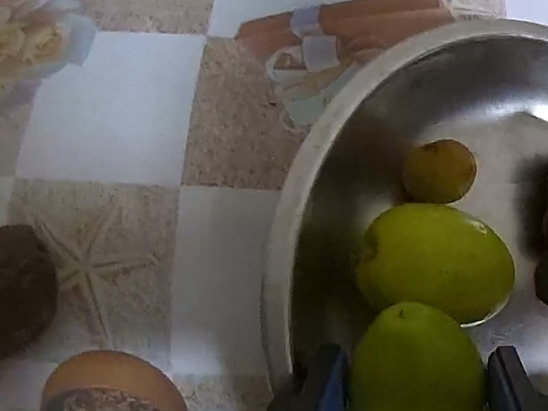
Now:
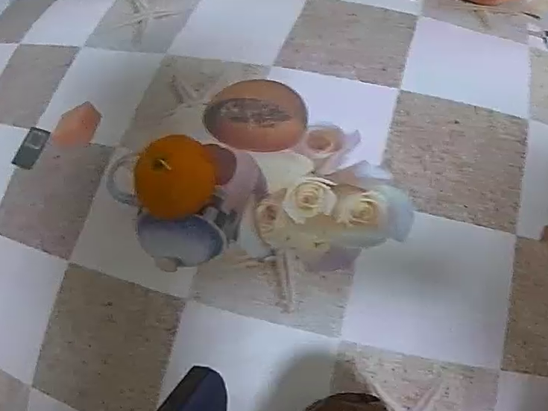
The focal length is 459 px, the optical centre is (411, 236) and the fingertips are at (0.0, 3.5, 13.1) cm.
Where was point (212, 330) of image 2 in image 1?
out of view
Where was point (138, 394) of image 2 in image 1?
out of view
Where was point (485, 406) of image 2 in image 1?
[165, 230]
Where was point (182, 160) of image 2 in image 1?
out of view
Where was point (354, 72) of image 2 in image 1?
out of view
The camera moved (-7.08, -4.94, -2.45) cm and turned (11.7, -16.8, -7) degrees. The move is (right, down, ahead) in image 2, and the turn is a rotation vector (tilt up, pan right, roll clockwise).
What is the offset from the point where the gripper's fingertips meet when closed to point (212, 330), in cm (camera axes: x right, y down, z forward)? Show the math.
Match in image 1: out of view, so can't triangulate
Depth by eye ≈ 17.3 cm
Right of the camera ≈ -8.2 cm
Down from the camera ≈ 3.8 cm
From the fingertips = (right, down, depth) - fingertips = (-8.2, 3.8, 17.3) - (0.0, 3.5, 13.1) = (-8.2, 0.3, 4.2) cm
Between the fingers? no
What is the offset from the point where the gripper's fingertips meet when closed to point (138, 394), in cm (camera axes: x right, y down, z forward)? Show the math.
Match in image 1: out of view, so can't triangulate
Depth by eye ≈ 15.7 cm
Right of the camera ≈ -11.3 cm
Down from the camera ≈ 6.5 cm
From the fingertips = (right, down, depth) - fingertips = (-11.3, 6.5, 15.7) - (0.0, 3.5, 13.1) = (-11.3, 3.0, 2.6) cm
Between the fingers? no
